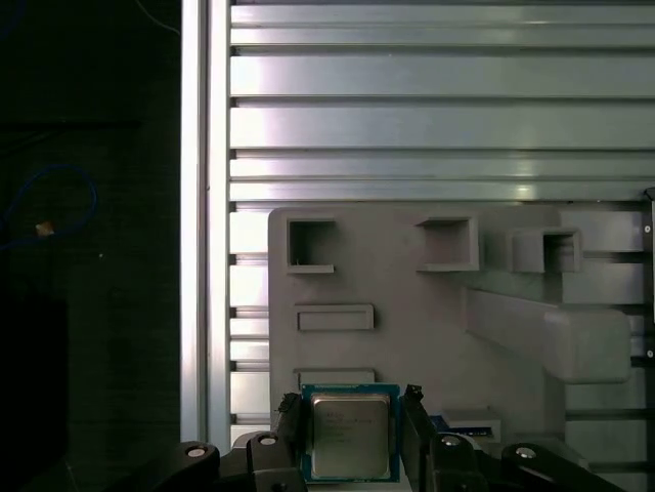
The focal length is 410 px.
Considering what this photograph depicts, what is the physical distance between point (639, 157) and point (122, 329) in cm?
121.9

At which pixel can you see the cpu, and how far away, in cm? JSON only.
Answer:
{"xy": [350, 442], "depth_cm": 15.0}

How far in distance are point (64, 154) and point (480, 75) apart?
1.24 metres

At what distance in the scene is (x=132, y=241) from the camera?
116.5 centimetres

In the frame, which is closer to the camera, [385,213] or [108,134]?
[385,213]

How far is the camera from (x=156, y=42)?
117.0 centimetres

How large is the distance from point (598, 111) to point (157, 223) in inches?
43.45

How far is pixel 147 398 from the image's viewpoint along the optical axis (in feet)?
3.78

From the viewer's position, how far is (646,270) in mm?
306

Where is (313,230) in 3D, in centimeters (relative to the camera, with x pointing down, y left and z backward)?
(-1.6, 0.9, -30.2)

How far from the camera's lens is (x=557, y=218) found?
30.4cm

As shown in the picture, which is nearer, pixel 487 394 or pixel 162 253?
pixel 487 394

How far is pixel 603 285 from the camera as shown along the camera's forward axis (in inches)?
12.13

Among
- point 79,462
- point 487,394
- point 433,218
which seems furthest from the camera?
point 79,462

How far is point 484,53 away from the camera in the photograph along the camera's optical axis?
311 millimetres

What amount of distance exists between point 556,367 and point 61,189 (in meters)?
1.34

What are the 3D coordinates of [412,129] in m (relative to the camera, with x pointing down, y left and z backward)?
(-0.093, -0.067, -0.310)

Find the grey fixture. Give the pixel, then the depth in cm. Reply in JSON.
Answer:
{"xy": [409, 319], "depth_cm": 29.9}

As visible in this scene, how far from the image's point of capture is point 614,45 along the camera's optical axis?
1.020 feet
